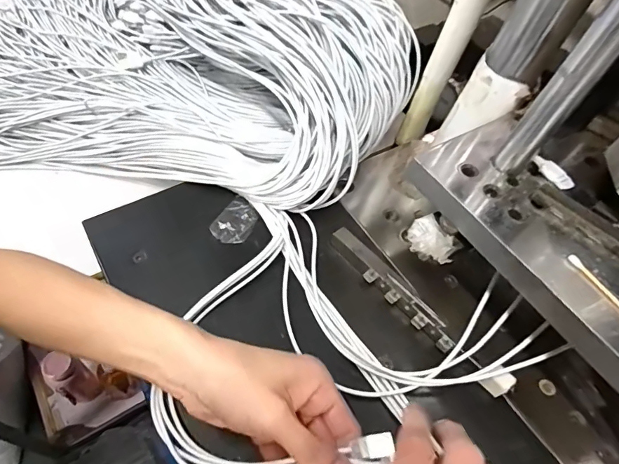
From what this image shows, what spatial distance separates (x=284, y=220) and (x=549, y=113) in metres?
0.239

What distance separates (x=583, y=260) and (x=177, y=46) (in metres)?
0.489

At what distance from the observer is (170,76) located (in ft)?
1.701

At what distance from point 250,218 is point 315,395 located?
22.1 centimetres

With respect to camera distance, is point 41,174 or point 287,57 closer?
point 287,57

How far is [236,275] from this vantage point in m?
0.403

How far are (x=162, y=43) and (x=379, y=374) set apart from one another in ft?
1.566

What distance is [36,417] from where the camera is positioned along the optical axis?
1001 millimetres

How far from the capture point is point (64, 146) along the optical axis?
49.7cm

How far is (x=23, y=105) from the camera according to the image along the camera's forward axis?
50.5 centimetres

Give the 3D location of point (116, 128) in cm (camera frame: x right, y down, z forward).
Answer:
(-23.7, -12.7, 49.5)

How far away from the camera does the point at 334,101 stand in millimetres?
414

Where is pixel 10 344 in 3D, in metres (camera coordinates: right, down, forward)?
(-0.689, 0.261, 0.891)

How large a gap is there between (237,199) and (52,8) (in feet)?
1.343

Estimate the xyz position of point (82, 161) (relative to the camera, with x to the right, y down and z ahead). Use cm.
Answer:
(-28.6, -8.9, 50.0)

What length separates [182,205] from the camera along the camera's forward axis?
1.485 ft

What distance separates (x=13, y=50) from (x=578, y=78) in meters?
0.637

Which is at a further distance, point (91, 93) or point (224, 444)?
point (91, 93)

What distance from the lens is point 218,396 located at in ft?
0.855

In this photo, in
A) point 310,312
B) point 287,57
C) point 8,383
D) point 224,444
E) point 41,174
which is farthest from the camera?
point 8,383

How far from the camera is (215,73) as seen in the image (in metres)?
0.581

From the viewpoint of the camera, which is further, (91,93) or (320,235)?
(91,93)

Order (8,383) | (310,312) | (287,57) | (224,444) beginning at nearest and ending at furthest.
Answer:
1. (224,444)
2. (310,312)
3. (287,57)
4. (8,383)
